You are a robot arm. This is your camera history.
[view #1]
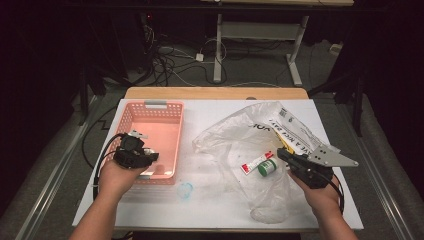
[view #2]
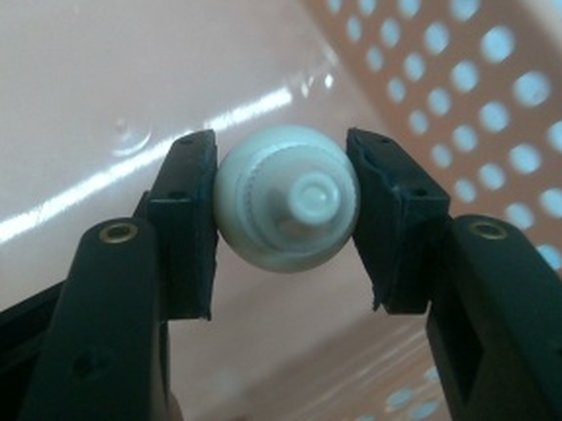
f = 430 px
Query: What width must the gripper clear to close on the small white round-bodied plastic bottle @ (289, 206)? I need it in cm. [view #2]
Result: 3.1 cm
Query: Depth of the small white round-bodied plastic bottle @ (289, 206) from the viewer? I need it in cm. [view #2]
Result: 8.6 cm
